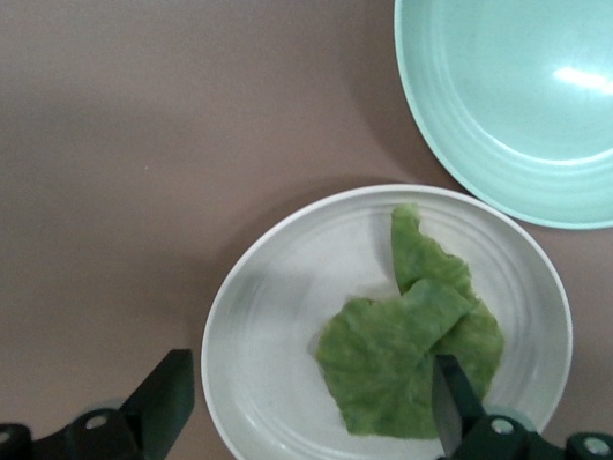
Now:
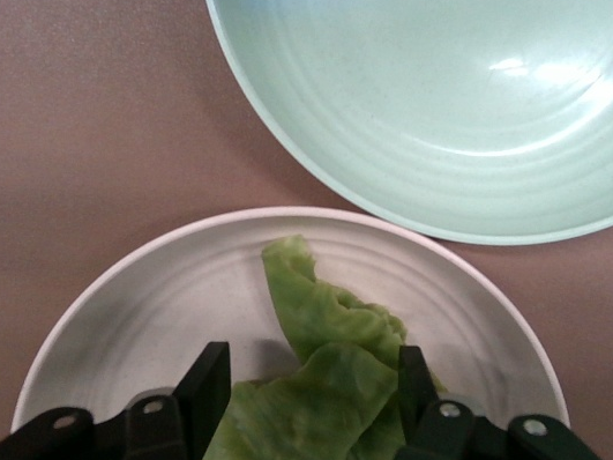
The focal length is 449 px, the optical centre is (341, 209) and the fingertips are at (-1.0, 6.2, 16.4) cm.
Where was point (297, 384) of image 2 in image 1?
[400, 303]
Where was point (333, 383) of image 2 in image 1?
[424, 305]
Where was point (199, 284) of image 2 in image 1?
[334, 229]
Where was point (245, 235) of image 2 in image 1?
[379, 199]
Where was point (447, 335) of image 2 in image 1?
[497, 282]
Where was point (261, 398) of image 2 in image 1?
[372, 310]
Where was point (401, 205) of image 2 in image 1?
[487, 189]
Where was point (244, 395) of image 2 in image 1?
[357, 308]
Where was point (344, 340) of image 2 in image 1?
[436, 277]
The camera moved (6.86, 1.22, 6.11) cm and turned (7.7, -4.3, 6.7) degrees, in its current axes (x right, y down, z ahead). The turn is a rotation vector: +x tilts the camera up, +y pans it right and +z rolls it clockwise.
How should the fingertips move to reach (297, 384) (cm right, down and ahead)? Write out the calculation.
Same point in image 1: (400, 303)
Lens distortion: small
With the camera's turn undone = (400, 303) rotated by (-7.7, 4.3, -6.7) degrees = (452, 360)
Disparity in x = 452 - 297 = 155 px
Pixels from centre = 452 - 341 = 111 px
Depth = (focal length · move right - pixels from centre · move ahead) / disparity = (449 · 6.86 - 111 · 6.11) / 155 = (3080.14 - 678.21) / 155 = 2401.93 / 155 = 15.5 cm
Right of the camera = (x - centre x) · depth / focal length = (297 - 341) · 15.5 / 449 = -1.5 cm
Down from the camera = (y - centre y) · depth / focal length = (384 - 209) · 15.5 / 449 = 6.0 cm
From the fingertips = (right, down, depth) - fingertips = (-1.5, 6.0, 15.5) - (-1.0, 6.2, 16.4) = (-0.5, -0.2, -0.9) cm
Would closing now pinch that exact spot? yes
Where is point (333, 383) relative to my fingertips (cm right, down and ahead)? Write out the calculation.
Same point in image 1: (424, 305)
Lens distortion: small
With the camera's turn undone = (424, 305) rotated by (-7.7, 4.3, -6.7) degrees = (478, 359)
Disparity in x = 478 - 333 = 145 px
Pixels from centre = 478 - 341 = 137 px
Depth = (focal length · move right - pixels from centre · move ahead) / disparity = (449 · 6.86 - 137 · 6.11) / 145 = (3080.14 - 837.07) / 145 = 2243.07 / 145 = 15.5 cm
Right of the camera = (x - centre x) · depth / focal length = (333 - 341) · 15.5 / 449 = -0.3 cm
Down from the camera = (y - centre y) · depth / focal length = (383 - 209) · 15.5 / 449 = 6.0 cm
From the fingertips = (right, down, depth) - fingertips = (-0.3, 6.0, 15.5) - (-1.0, 6.2, 16.4) = (0.7, -0.2, -0.9) cm
Would closing now pinch that exact spot? yes
